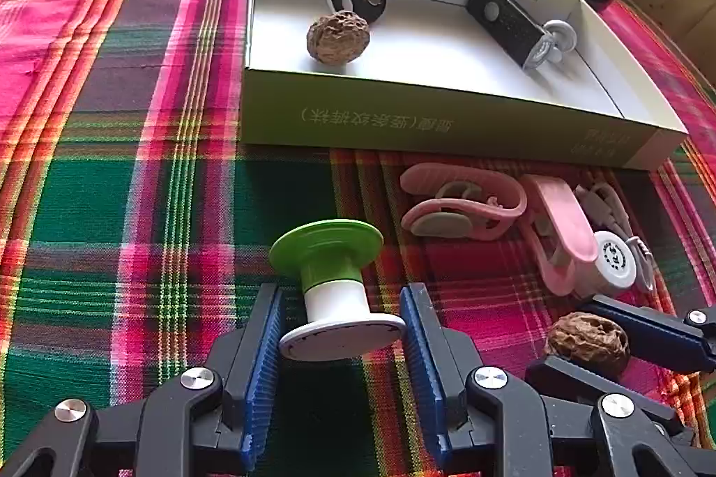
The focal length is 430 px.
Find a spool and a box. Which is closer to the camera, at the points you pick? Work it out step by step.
Spool: at (327, 252), depth ≈ 11.7 cm
Box: at (307, 104), depth ≈ 14.9 cm
Compare the depths: 11.7 < 14.9
Closer to the camera: spool
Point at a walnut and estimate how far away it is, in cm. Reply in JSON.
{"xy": [590, 340], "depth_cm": 11.4}
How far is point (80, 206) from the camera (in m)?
0.14
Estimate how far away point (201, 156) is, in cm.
15.9
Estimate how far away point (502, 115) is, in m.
0.16
